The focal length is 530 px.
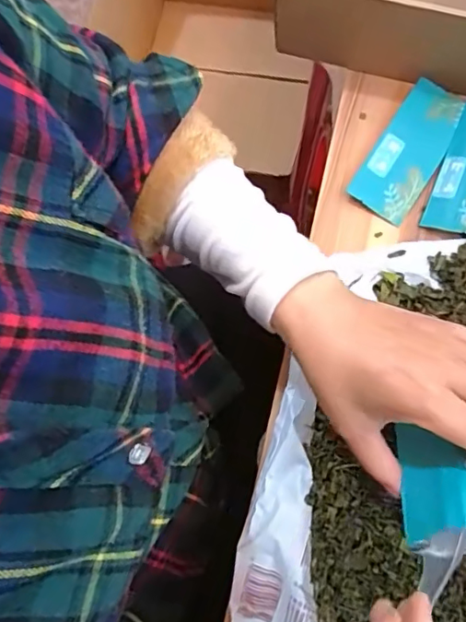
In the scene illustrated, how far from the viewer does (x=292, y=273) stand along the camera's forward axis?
302 mm

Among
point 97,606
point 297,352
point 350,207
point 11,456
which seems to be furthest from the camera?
point 350,207

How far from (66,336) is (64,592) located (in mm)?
100

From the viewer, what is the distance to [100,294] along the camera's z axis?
0.232 meters

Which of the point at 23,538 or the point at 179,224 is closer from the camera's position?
the point at 23,538

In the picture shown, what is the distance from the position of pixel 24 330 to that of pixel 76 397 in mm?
36

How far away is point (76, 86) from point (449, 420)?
0.257 metres

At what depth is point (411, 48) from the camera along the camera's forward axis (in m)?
0.453

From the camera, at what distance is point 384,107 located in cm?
48.1

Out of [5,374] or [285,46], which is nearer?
[5,374]

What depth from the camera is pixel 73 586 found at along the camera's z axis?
0.703ft

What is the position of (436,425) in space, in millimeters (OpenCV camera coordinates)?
(101, 56, 256)

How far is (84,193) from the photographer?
0.753ft

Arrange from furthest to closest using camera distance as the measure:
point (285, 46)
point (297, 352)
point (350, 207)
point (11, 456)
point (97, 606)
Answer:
point (285, 46) → point (350, 207) → point (297, 352) → point (97, 606) → point (11, 456)

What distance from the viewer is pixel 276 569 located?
0.335 m

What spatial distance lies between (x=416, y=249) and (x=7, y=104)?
32.2 centimetres

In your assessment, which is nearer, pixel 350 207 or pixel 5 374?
pixel 5 374

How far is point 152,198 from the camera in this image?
13.18 inches

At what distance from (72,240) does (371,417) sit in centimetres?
17.5

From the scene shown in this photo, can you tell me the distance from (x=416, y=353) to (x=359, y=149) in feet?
0.838

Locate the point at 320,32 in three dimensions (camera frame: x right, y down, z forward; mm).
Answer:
(79, -247, 470)

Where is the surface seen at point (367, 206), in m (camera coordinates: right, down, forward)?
(0.116, -0.089, 0.447)

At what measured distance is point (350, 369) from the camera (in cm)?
27.1
